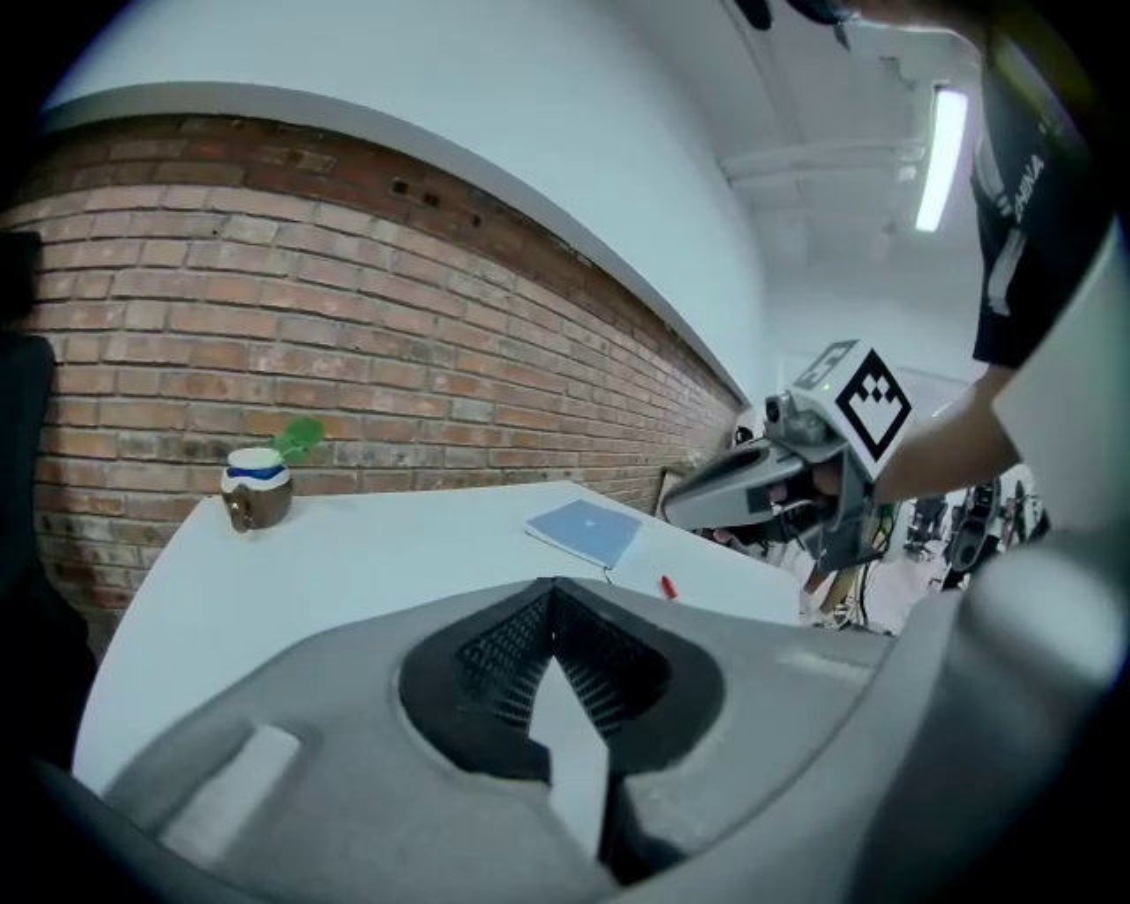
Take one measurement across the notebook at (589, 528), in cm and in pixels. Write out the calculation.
Real size ≈ 14.9 cm
Edge pixels: (552, 510), (627, 547)
Size in pixels = √((627 − 552)² + (547 − 510)²) = 84 px
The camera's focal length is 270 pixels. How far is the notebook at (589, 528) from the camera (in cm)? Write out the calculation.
Distance = focal length × real size / size in pixels = 270 × 14.9 / 84 = 47.9 cm
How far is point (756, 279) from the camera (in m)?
1.908
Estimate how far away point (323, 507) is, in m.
0.329
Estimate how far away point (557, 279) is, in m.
0.724
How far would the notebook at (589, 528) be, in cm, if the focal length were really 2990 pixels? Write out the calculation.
Distance = focal length × real size / size in pixels = 2990 × 14.9 / 84 = 530.4 cm
